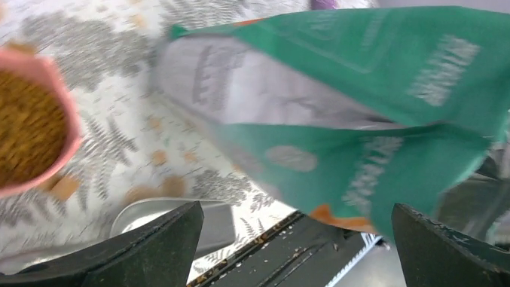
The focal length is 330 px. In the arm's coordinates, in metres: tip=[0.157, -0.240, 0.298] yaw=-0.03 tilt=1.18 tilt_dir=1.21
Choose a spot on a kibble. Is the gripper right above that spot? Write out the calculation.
Kibble: pixel (22, 118)
Where the gripper would land: (141, 220)
Gap right in the picture ≈ -0.117 m
Gap up in the picture ≈ 0.086 m
Picture right, in the arm's axes = (cos(yaw), sin(yaw)) = (cos(-0.03), sin(-0.03)) = (1.000, -0.030)
Picture up, in the arm's axes = (-sin(yaw), cos(yaw)) = (0.030, 1.000)
Move = gap right * picture right + gap up * picture up = -0.117 * (1.000, -0.030) + 0.086 * (0.030, 1.000) = (-0.114, 0.090) m
New position = tip + move = (0.157, -0.240) + (-0.114, 0.090) = (0.043, -0.150) m
Length of the move = sqrt((-0.114)^2 + 0.090^2) = 0.145 m
Lined up (within 0.02 m)? 0.145 >= 0.02, so no
